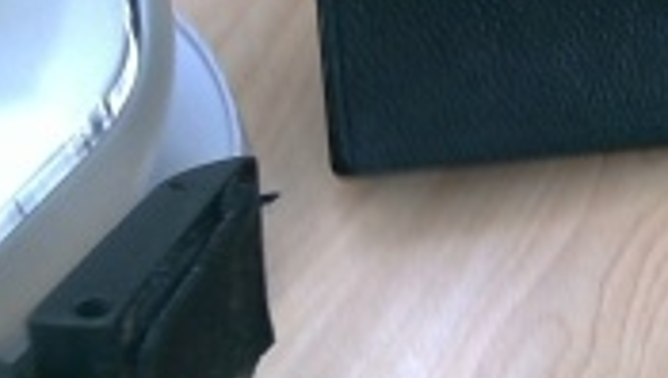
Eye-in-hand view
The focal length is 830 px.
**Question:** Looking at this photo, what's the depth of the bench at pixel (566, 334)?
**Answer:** Around 19.4 centimeters.

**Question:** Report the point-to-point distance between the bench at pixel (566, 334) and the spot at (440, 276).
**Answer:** Estimated: 3.4 centimeters.

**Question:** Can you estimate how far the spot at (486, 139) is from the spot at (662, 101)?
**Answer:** I get 5.0 centimeters.

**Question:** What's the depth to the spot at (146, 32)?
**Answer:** Roughly 15.9 centimeters from the viewpoint.

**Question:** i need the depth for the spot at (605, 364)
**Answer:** 18.9 centimeters from the camera.

